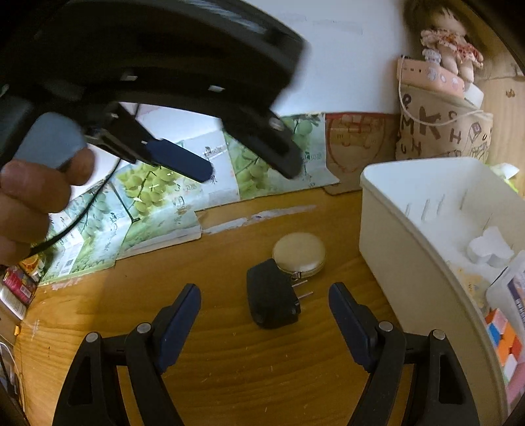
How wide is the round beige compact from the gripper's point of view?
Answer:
The span of the round beige compact from edge to edge is 0.051 metres.
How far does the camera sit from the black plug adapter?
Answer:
From the viewpoint of this photo, the black plug adapter is 0.147 metres away.
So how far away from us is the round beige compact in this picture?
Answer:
Judging by eye, the round beige compact is 0.187 metres from the camera.
